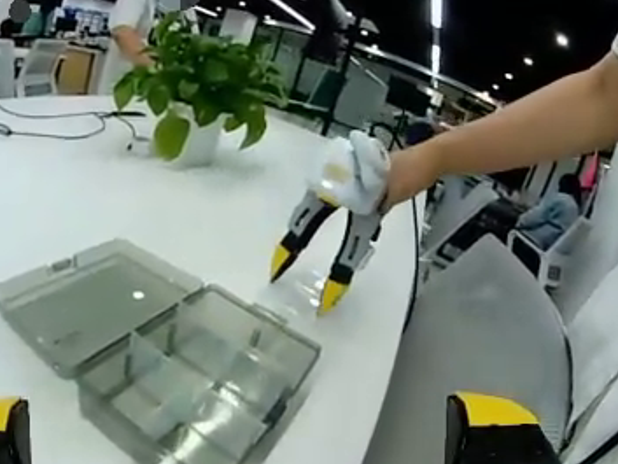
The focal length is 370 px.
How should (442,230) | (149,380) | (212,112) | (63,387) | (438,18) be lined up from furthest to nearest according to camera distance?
(438,18), (442,230), (212,112), (149,380), (63,387)

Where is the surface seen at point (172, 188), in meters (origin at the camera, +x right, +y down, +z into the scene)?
(-0.232, -0.077, 0.600)

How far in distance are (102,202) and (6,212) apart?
0.146 m

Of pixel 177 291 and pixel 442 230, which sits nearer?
pixel 177 291

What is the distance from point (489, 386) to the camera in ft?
0.926

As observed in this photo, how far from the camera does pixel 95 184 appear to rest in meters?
0.505

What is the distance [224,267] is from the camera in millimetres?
443

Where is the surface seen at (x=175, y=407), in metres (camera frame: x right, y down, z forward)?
(-0.094, 0.131, 0.239)

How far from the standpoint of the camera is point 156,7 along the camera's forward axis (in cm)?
135.0

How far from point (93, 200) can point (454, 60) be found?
232.85 inches

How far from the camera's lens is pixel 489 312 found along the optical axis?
386 millimetres

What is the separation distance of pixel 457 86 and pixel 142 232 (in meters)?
5.893

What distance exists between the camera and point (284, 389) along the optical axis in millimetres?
245

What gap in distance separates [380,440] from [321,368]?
9.4 cm

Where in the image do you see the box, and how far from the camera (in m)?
(191,384), 0.265 m

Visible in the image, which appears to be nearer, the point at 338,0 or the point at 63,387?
the point at 63,387

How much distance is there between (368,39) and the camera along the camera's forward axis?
17.044 ft

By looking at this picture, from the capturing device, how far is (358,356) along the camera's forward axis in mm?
387
